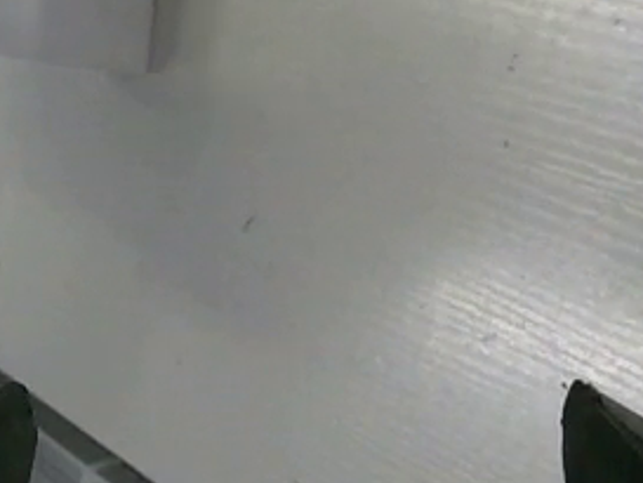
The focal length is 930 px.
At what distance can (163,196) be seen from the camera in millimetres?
347

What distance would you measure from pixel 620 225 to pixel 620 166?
0.01m

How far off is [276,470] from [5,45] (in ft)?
0.56

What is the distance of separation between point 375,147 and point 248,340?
0.274 feet

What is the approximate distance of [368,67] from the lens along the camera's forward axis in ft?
0.94

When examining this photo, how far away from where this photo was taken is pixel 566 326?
243 millimetres

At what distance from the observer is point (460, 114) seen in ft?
0.87

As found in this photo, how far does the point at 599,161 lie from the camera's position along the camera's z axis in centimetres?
23.8

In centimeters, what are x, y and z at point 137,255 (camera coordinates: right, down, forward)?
(-7.1, 0.6, 35.8)

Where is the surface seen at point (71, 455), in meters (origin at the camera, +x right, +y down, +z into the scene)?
(-0.105, 0.091, 0.386)

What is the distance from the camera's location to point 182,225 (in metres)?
0.34

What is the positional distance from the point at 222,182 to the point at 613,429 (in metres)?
0.22

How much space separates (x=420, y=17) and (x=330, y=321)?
3.81 inches

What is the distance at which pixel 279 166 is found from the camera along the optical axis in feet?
1.01

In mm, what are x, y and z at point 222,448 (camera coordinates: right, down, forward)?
(-35, 74, 328)

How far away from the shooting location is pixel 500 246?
256mm

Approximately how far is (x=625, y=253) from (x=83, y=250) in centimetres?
22.7

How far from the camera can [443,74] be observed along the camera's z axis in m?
0.27
